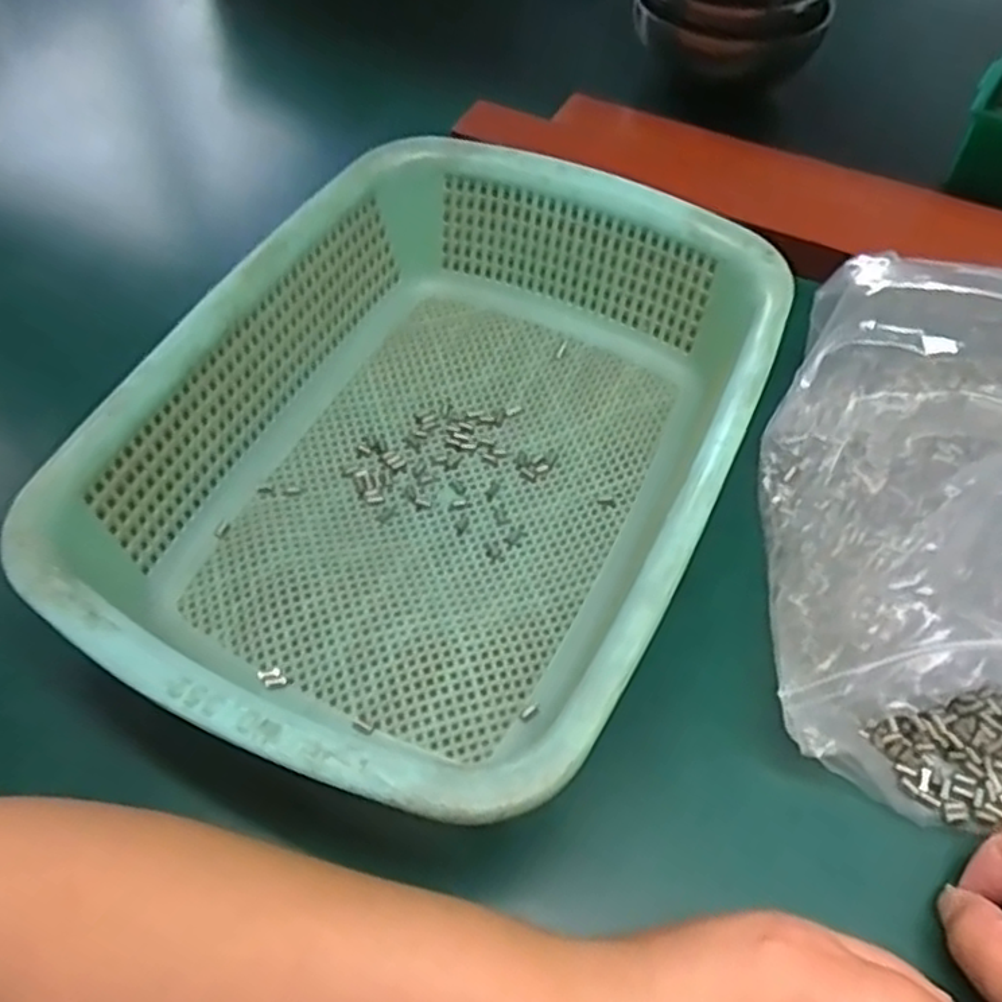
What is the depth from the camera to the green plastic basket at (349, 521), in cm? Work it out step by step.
Edge pixels: (538, 153), (255, 755)
Real size across the view ≈ 28.1 cm
Size in the image = sqrt((538 - 255)^2 + (755 - 153)^2) = 665 px
Focal length ≈ 850 px
Distance from the camera = focal length * real size / size in the image = 850 * 28.1 / 665 = 35.9 cm
